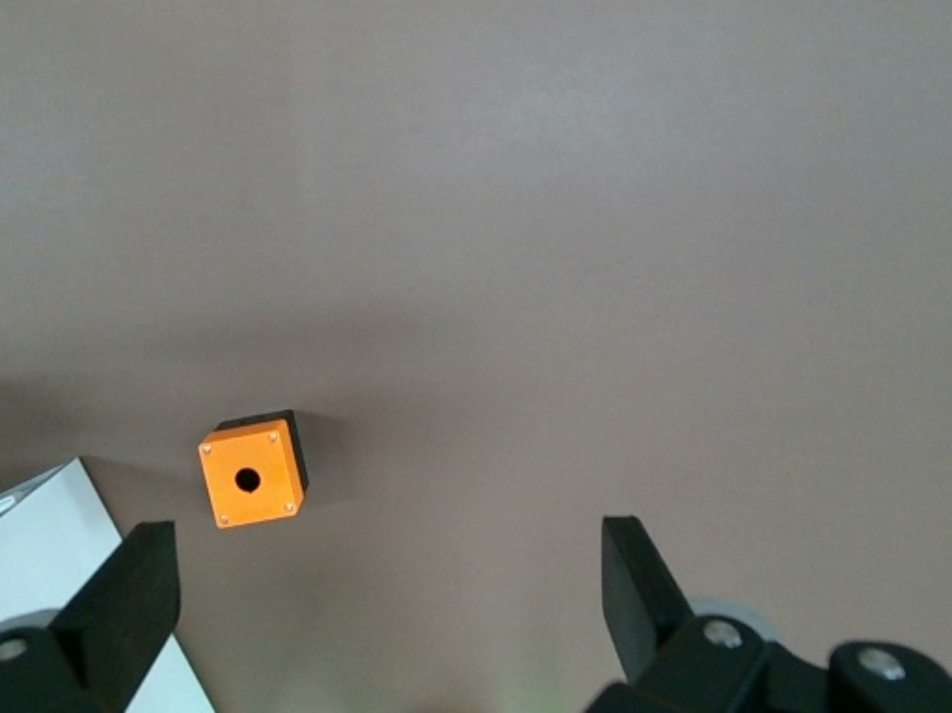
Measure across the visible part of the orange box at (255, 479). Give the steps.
Physical span ≈ 8.9 cm
Edge pixels: (244, 419), (264, 520)
Apparent span = sqrt((264 - 244)^2 + (520 - 419)^2) = 103 px
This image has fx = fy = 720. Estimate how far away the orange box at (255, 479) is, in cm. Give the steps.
Depth = focal length * physical span / apparent span = 720 * 8.9 / 103 = 62.2 cm
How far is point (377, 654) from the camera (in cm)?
70.6
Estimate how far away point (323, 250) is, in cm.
66.2
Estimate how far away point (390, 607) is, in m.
0.70
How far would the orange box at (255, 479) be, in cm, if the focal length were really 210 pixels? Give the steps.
Depth = focal length * physical span / apparent span = 210 * 8.9 / 103 = 18.1 cm
